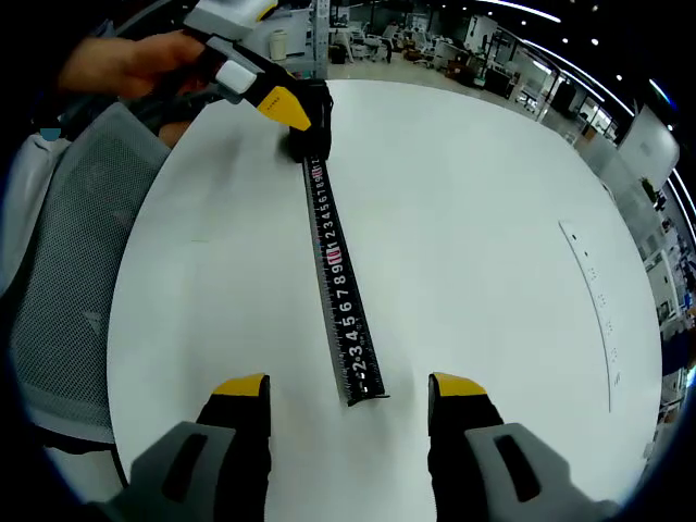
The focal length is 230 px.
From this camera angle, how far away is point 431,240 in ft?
0.636

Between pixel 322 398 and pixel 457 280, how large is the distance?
0.454ft

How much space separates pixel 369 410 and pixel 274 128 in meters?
0.346

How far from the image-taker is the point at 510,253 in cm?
19.5

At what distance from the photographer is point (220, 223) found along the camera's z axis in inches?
7.46

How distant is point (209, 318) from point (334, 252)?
111 mm

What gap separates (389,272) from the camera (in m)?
0.177

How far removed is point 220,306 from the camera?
0.155 m

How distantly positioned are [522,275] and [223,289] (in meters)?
0.273

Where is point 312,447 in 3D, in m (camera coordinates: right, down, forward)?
(-0.026, 0.118, 0.115)

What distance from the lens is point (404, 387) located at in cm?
13.8

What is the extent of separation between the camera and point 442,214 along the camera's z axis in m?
0.209

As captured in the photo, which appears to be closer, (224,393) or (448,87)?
(224,393)

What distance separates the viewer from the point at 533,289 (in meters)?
0.178

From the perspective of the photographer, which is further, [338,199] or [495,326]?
[338,199]

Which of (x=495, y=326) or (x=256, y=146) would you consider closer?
(x=495, y=326)

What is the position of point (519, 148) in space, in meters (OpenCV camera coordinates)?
(0.331, -0.238, 0.321)
